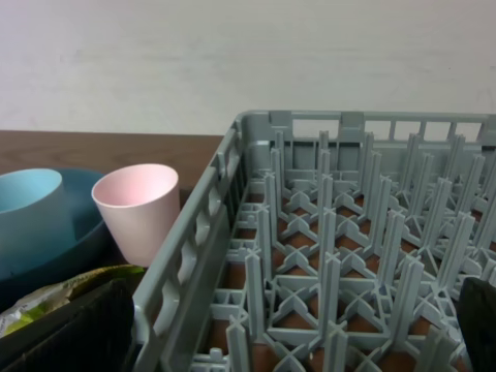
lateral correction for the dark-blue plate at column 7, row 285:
left
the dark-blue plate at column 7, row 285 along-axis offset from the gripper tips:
0.131 m
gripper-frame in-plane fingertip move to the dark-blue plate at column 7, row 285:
left by 0.222 m; down by 0.110 m
